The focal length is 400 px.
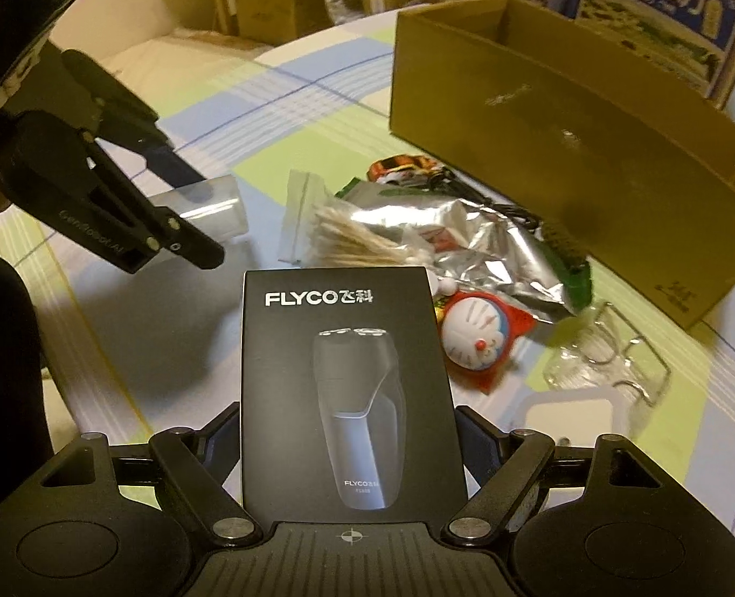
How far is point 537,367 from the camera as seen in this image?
9.54 inches

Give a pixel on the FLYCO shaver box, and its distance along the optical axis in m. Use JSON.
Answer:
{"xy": [347, 390], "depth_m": 0.128}

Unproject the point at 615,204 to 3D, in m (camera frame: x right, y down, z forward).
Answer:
(0.185, -0.071, 0.255)

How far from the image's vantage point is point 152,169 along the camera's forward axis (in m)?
0.216

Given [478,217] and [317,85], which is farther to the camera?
[317,85]

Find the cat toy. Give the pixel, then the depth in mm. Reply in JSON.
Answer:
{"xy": [476, 336], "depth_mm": 207}

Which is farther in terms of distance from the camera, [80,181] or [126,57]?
[126,57]

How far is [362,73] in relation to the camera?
0.456 m

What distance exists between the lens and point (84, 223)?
129mm

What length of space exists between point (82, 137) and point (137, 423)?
16.2 cm

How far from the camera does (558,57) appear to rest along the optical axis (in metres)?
0.374

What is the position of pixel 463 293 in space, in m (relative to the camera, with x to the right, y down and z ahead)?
(0.054, -0.003, 0.222)

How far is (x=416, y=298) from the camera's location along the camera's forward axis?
150 millimetres

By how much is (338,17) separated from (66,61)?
114.7 centimetres

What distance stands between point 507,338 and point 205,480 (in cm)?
17.6

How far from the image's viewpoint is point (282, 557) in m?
0.049

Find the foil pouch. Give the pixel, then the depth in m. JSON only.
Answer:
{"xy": [486, 244], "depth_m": 0.256}

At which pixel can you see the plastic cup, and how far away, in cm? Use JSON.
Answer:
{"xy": [211, 212], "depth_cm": 21.5}

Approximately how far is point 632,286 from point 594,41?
0.280m

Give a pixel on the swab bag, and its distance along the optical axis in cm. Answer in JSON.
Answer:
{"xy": [347, 234], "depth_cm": 23.9}

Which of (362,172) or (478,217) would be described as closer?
(478,217)

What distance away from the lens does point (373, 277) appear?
0.153 m
